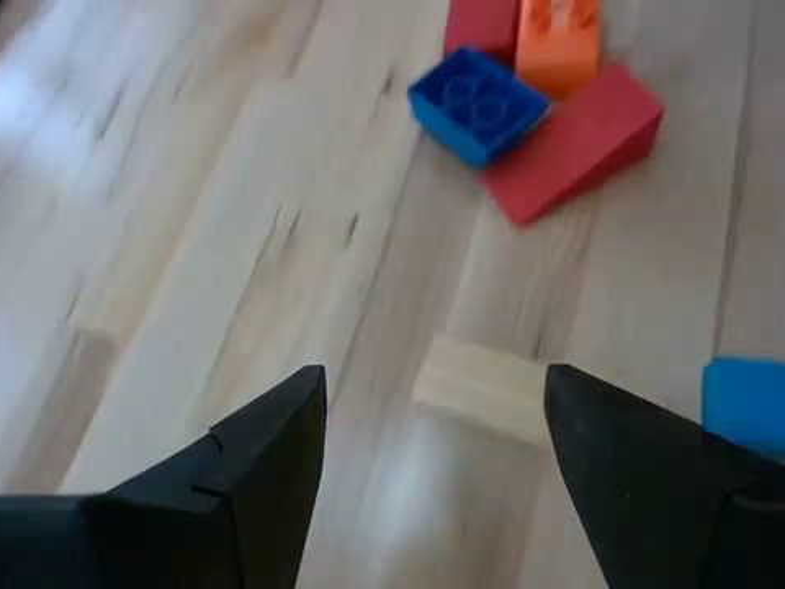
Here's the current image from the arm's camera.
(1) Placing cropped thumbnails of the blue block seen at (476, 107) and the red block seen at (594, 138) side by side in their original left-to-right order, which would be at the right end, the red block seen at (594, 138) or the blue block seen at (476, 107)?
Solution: the red block
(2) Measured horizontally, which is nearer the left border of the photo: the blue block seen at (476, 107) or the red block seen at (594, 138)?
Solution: the blue block
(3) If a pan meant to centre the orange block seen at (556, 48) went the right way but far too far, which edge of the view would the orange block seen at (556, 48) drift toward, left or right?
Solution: left
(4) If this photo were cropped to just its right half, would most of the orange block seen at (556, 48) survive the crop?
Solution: yes
